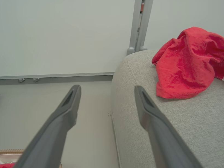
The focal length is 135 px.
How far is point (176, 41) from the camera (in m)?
0.28
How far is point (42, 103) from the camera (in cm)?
70.3
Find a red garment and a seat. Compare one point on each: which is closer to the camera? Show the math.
Red garment: pixel (195, 62), depth: about 23.6 cm
Seat: pixel (201, 133), depth: about 20.2 cm
Comparison: 20.2 < 23.6
Answer: seat
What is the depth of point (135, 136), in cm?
26.6
